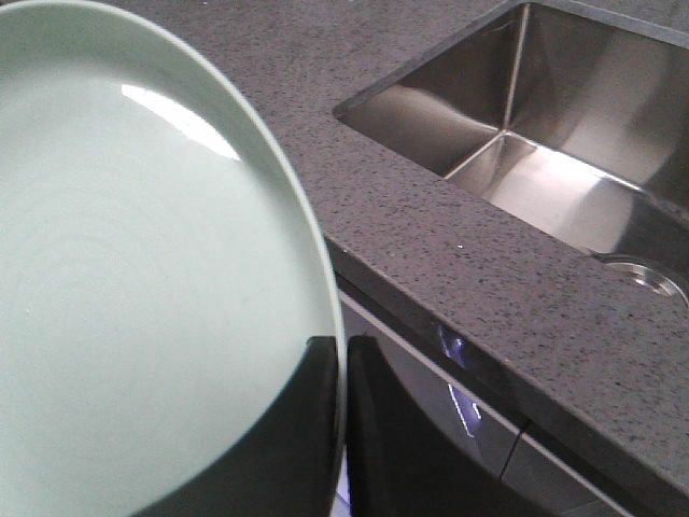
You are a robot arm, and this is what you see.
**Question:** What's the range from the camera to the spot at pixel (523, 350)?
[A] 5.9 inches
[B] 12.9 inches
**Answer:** [B] 12.9 inches

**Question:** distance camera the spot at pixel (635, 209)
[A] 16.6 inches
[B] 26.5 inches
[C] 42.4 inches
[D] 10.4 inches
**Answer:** [B] 26.5 inches

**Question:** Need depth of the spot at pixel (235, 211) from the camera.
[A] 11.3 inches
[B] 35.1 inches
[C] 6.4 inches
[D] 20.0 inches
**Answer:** [C] 6.4 inches

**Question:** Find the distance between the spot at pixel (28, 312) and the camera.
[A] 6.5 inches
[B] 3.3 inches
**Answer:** [A] 6.5 inches

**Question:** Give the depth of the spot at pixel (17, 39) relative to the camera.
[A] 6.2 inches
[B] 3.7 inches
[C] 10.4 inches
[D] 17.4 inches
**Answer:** [A] 6.2 inches

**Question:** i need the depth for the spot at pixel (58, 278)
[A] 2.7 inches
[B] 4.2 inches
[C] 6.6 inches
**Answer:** [C] 6.6 inches

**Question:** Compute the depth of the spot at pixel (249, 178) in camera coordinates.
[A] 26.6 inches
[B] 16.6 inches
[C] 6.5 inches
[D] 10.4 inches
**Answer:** [C] 6.5 inches

